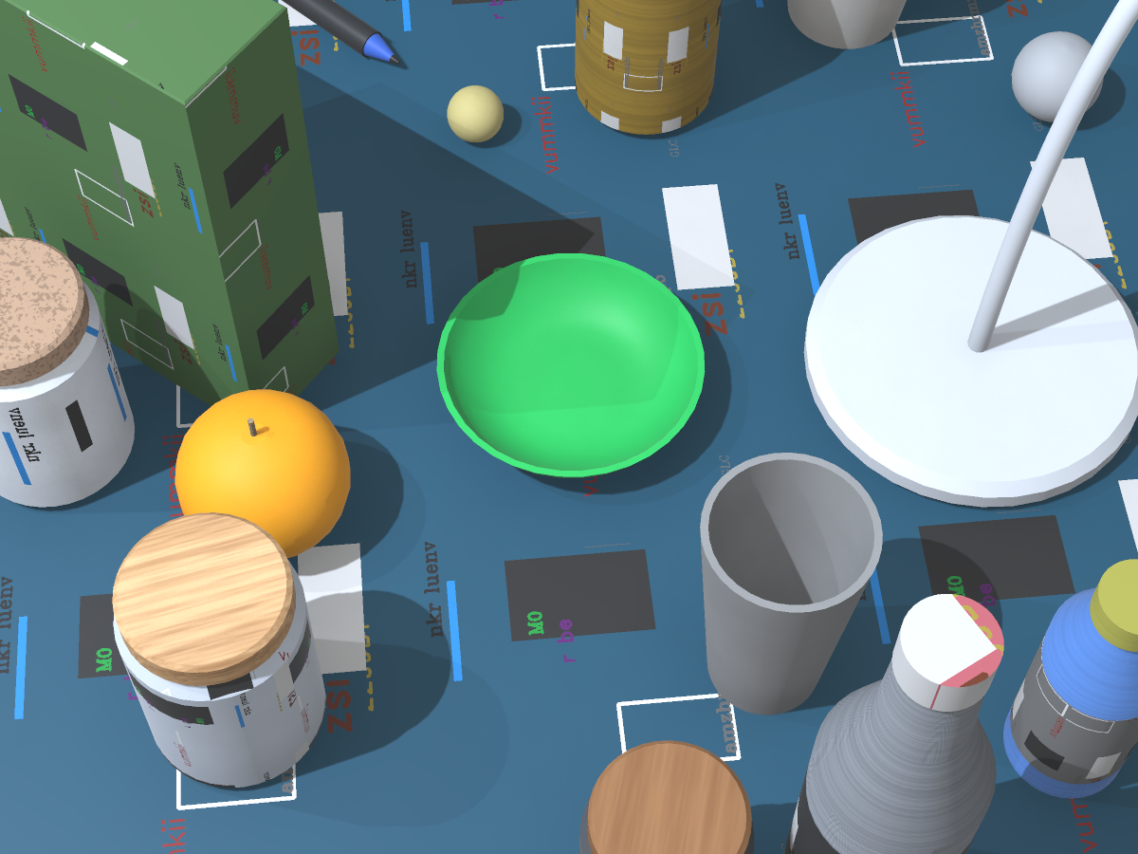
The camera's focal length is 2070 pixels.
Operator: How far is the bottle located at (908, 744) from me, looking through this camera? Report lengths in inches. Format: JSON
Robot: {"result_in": 24.8}
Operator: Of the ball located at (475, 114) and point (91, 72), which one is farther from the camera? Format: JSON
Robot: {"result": "ball located at (475, 114)"}
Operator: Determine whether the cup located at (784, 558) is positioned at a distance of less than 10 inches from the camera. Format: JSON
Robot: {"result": false}
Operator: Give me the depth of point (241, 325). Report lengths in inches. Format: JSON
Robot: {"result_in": 32.9}
